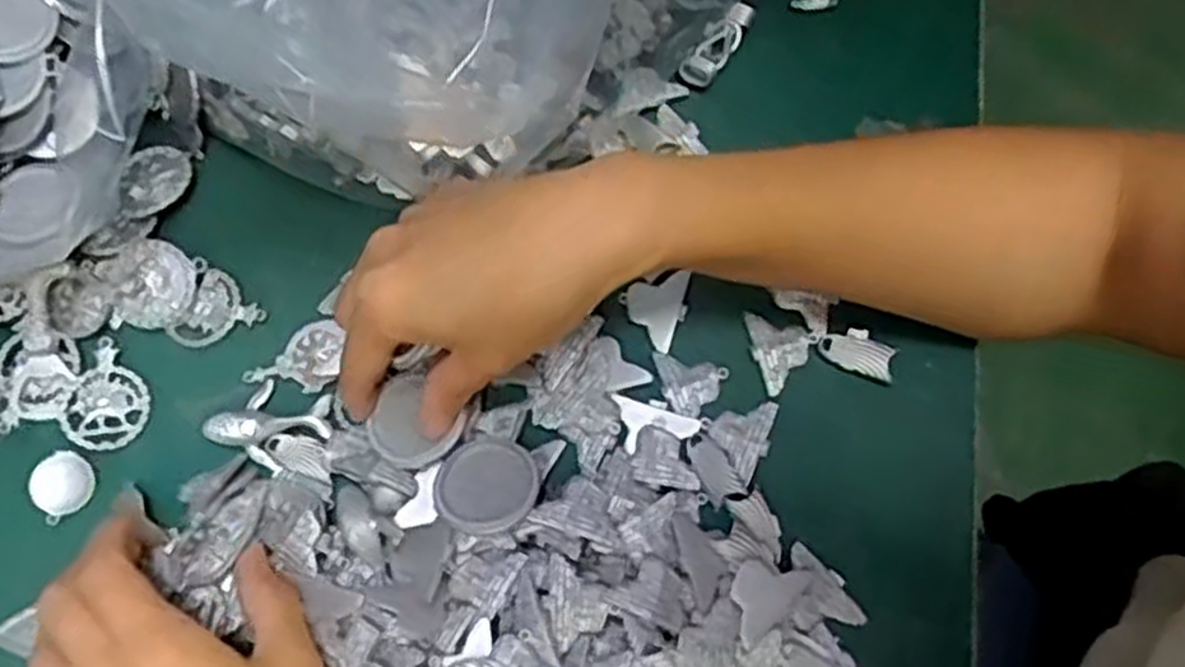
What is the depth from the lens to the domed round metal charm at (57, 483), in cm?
36.9
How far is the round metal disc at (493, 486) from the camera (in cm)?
34.6
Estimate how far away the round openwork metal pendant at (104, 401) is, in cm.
38.1
